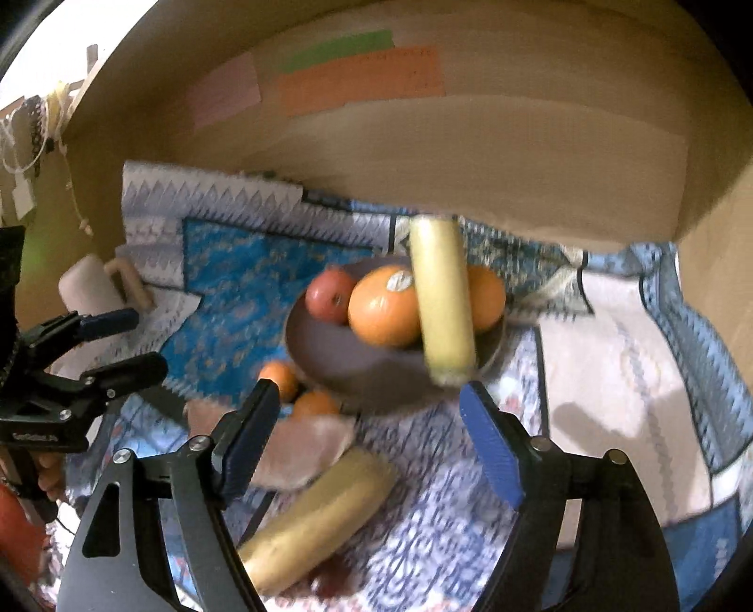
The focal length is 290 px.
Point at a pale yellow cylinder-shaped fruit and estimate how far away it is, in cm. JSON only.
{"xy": [443, 301], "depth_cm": 18.6}
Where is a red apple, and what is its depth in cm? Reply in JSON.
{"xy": [330, 294], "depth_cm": 24.8}
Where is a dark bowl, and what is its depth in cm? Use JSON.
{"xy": [339, 363], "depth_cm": 23.6}
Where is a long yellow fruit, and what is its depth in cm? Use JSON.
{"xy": [320, 513], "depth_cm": 11.7}
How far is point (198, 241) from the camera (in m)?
0.309
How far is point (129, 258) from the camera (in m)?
0.294
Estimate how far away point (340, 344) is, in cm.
25.4
